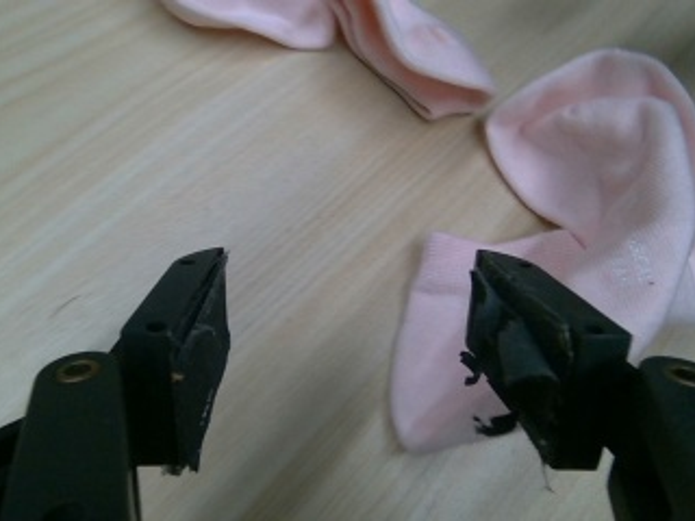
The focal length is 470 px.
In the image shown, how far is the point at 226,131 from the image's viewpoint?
158mm

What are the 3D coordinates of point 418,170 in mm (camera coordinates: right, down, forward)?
(24, -31, 167)

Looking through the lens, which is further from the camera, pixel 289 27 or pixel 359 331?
pixel 289 27

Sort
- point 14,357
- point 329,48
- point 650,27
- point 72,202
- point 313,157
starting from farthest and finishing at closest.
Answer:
point 650,27 > point 329,48 > point 313,157 > point 72,202 > point 14,357

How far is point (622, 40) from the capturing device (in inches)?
8.68

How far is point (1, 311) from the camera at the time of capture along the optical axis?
120 millimetres

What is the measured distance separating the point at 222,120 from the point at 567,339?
131 mm

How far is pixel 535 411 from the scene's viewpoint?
2.93 inches

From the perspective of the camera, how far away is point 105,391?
0.061m

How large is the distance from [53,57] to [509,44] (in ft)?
0.588

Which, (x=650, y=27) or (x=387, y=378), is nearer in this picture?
(x=387, y=378)

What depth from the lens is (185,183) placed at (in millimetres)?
147

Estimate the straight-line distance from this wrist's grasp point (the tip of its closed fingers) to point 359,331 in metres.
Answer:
0.028

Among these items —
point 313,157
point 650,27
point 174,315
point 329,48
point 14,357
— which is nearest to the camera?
point 174,315

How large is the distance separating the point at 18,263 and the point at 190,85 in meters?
0.082

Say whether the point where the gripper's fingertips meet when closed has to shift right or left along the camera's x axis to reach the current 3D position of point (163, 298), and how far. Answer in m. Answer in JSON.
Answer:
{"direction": "left", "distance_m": 0.030}

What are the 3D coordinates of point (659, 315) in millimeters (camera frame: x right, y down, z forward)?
(81, 14, 129)

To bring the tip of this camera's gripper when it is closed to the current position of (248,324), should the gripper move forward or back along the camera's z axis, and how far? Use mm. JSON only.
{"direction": "forward", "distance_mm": 19}

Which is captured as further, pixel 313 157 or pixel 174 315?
pixel 313 157

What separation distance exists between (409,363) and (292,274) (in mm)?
43

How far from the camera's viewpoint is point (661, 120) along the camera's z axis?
0.473 ft

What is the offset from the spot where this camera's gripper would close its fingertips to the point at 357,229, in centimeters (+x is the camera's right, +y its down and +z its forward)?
(0.3, -1.8, 3.9)

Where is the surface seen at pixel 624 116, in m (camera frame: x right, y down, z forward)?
(0.085, -0.045, 0.152)

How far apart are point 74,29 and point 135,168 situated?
0.217ft

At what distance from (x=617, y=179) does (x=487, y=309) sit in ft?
0.313

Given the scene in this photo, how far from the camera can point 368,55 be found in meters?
0.172

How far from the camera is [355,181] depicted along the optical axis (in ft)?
0.525
